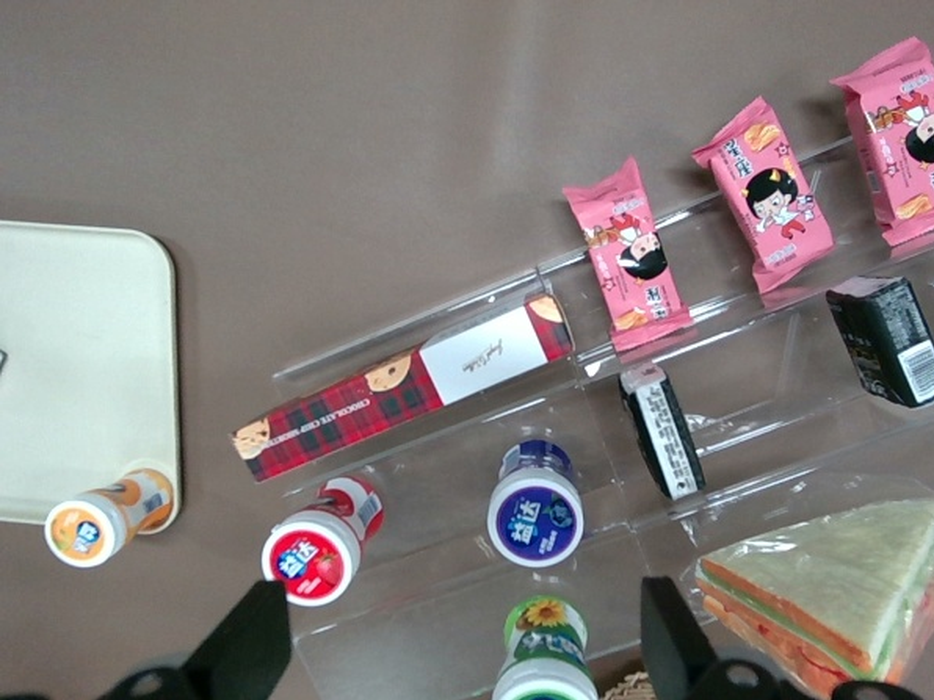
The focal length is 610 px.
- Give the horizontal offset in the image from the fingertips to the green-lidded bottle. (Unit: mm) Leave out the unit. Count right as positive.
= 26
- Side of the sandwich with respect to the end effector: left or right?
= right
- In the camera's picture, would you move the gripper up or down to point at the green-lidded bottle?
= down
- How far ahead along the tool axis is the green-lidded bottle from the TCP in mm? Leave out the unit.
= 123
